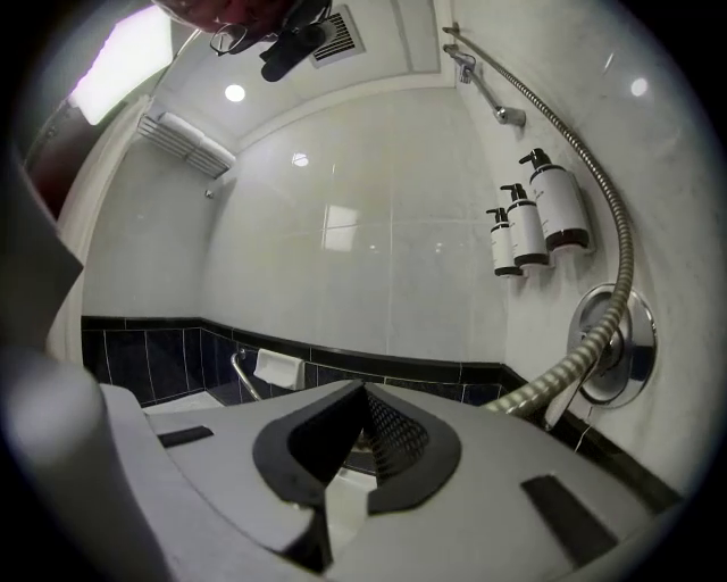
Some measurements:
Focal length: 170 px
From the camera, how far is the point at x=428, y=422? Reply in plain English.
Answer: From the lens, the point at x=428, y=422 is about 2.5 in away.
please estimate depth for the point at x=494, y=180
Reply in plain English.
Answer: Looking through the camera, the point at x=494, y=180 is about 15.9 in away.
Looking at this photo, what's the depth of the point at x=340, y=257? Reply in plain English.
Answer: The camera sees the point at x=340, y=257 at a depth of 21.5 in.
